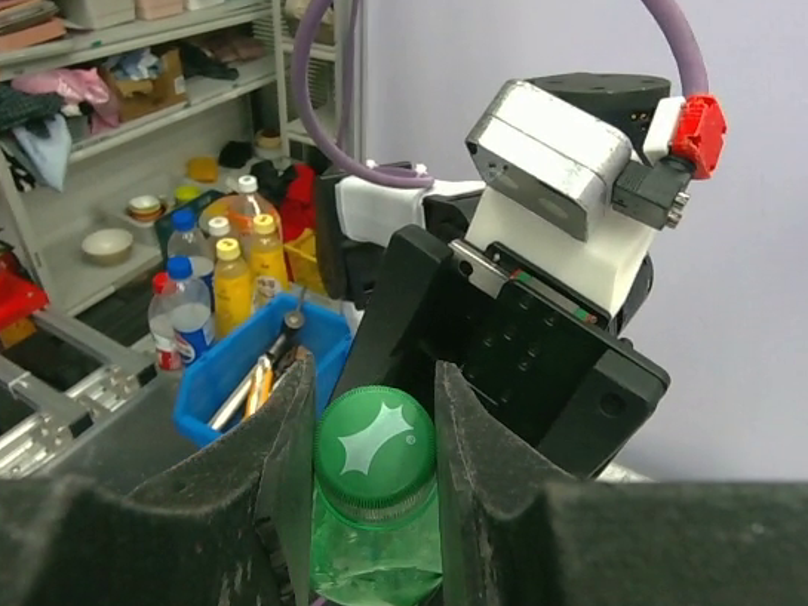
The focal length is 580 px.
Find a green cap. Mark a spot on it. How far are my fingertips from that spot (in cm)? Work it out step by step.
Where the fingertips would meet: pixel (386, 373), depth ≈ 14.9 cm
Green cap: pixel (372, 455), depth ≈ 12.6 cm
Forward = object depth - fingertip depth = 12.6 - 14.9 = -2.3 cm
Right of the fingertips ≈ -0.2 cm
Down from the fingertips ≈ 1.5 cm
Total distance = √(forward² + right² + down²) = √((-2.3)² + (-0.2)² + 1.5²) = 2.8 cm
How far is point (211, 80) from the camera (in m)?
2.38
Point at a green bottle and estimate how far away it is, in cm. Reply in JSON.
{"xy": [377, 537], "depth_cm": 14.3}
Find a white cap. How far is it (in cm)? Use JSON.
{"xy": [218, 225], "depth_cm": 85.5}
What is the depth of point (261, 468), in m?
0.08
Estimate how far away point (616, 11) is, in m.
0.55
